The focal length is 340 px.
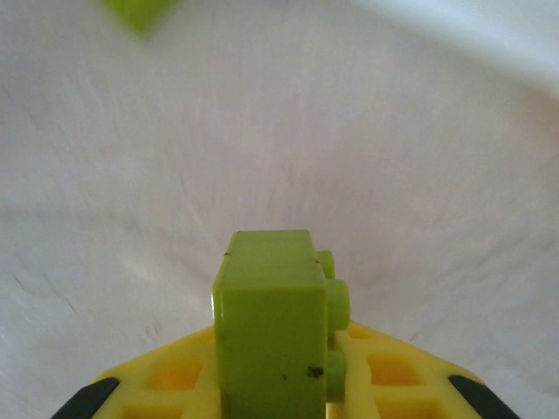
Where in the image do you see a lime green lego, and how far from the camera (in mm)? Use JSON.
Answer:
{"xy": [266, 323], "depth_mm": 59}

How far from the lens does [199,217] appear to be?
140 mm

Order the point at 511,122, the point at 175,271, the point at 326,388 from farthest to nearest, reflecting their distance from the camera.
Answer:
the point at 175,271 → the point at 511,122 → the point at 326,388

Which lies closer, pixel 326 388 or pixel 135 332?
pixel 326 388

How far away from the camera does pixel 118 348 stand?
151mm

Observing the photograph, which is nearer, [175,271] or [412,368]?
[412,368]

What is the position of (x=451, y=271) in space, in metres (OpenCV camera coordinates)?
(0.066, 0.023, 0.127)

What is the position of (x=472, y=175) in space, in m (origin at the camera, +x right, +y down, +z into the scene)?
(0.072, -0.013, 0.123)

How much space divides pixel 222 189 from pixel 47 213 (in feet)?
0.267

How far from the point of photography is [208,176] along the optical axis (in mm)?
138

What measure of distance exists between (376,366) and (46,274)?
0.149m

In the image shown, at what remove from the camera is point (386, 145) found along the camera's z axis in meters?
0.127

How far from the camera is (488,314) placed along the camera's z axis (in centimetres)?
12.6

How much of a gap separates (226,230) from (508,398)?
0.409ft

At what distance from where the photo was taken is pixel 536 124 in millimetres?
119

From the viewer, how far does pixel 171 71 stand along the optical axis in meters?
0.137

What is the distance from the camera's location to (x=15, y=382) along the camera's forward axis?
0.160m

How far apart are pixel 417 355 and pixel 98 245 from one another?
133 millimetres
